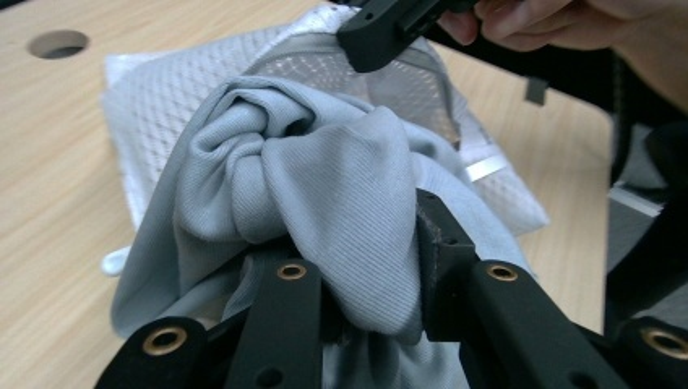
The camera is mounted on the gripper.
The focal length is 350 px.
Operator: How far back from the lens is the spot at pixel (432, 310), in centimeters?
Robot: around 7.6 cm
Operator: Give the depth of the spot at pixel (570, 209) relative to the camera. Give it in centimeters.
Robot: around 29.5 cm
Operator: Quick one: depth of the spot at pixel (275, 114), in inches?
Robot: around 4.1 in
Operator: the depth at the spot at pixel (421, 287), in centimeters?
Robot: around 7.9 cm
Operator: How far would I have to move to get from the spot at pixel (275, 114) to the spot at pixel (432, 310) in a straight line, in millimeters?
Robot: around 69 mm
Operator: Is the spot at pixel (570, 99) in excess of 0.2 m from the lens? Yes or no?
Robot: yes
